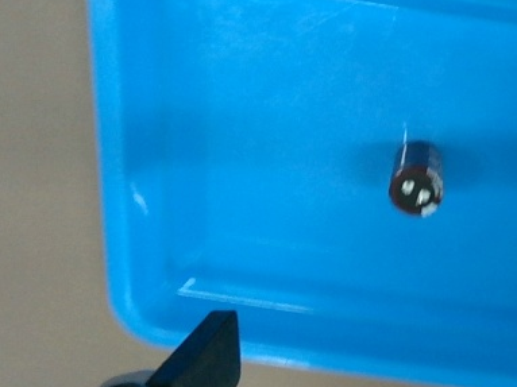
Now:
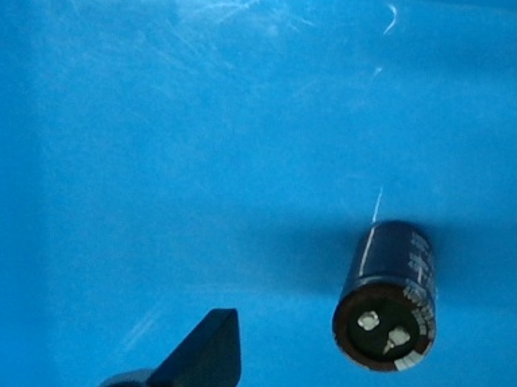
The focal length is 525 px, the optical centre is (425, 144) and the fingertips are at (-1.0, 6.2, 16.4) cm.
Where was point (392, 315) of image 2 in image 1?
[420, 183]
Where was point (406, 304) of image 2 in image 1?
[428, 178]
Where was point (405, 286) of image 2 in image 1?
[427, 167]
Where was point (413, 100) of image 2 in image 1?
[429, 69]
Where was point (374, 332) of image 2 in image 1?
[411, 192]
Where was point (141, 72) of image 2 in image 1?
[273, 51]
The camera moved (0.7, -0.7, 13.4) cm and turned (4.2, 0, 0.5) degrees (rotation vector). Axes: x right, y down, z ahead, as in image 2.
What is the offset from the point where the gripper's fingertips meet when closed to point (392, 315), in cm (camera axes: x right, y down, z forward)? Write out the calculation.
In image 1: (420, 183)
Lens distortion: small
With the camera's turn undone = (420, 183) rotated by (-4.2, 0, -0.5) degrees = (420, 222)
Parallax in y = 222 − 315 = -93 px
Pixels from centre = 222 − 144 = 78 px
Depth = (focal length × move down − pixels from centre × move ahead) / parallax = (525 × (-0.7) − 78 × 13.4) / (-93) = (-367.5 − 1045.2) / (-93) = -1412.7 / (-93) = 15.2 cm
Right of the camera = (x − centre x) × depth / focal length = (392 − 425) × 15.2 / 525 = -1.0 cm
Down from the camera = (y − centre y) × depth / focal length = (315 − 144) × 15.2 / 525 = 5.0 cm
Offset = (right, down, depth) − fingertips = (-1.0, 5.0, 15.2) − (-1.0, 6.2, 16.4) = (0.0, -1.2, -1.2) cm
Would the fingertips close on that exact spot? maybe
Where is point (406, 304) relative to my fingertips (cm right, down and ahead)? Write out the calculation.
In image 1: (428, 178)
Lens distortion: small
With the camera's turn undone = (428, 178) rotated by (-4.2, 0, -0.5) degrees = (428, 217)
Parallax in y = 217 − 304 = -87 px
Pixels from centre = 217 − 144 = 73 px
Depth = (focal length × move down − pixels from centre × move ahead) / parallax = (525 × (-0.7) − 73 × 13.4) / (-87) = (-367.5 − 978.2) / (-87) = -1345.7 / (-87) = 15.5 cm
Right of the camera = (x − centre x) × depth / focal length = (406 − 425) × 15.5 / 525 = -0.6 cm
Down from the camera = (y − centre y) × depth / focal length = (304 − 144) × 15.5 / 525 = 4.7 cm
Offset = (right, down, depth) − fingertips = (-0.6, 4.7, 15.5) − (-1.0, 6.2, 16.4) = (0.4, -1.5, -0.9) cm
Would the fingertips close on that exact spot? maybe
